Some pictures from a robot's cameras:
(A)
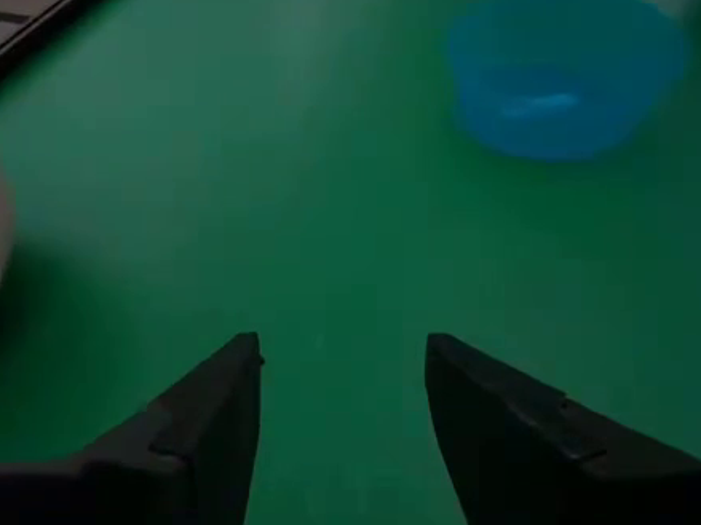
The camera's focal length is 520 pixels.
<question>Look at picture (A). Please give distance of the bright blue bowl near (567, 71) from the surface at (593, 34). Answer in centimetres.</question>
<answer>They're about 2.4 cm apart.</answer>
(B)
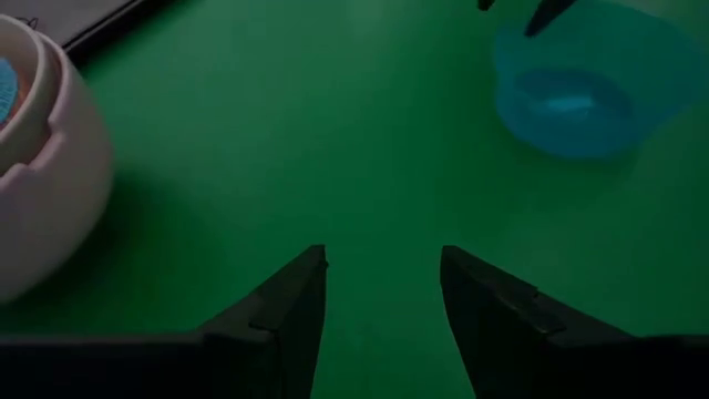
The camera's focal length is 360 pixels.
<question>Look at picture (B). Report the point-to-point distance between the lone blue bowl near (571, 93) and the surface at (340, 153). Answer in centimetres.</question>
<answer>I'd say 18.2 cm.</answer>
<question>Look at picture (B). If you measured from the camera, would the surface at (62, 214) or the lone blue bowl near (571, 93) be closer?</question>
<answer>The surface at (62, 214), it seems.</answer>
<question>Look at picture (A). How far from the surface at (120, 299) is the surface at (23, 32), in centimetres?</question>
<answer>I get 33.6 cm.</answer>
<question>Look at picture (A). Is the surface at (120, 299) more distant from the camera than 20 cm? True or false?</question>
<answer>True.</answer>
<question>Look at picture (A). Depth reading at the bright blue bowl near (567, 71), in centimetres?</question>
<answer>Maybe 34.3 cm.</answer>
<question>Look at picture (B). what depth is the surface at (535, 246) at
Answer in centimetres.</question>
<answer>It's about 21.6 cm away.</answer>
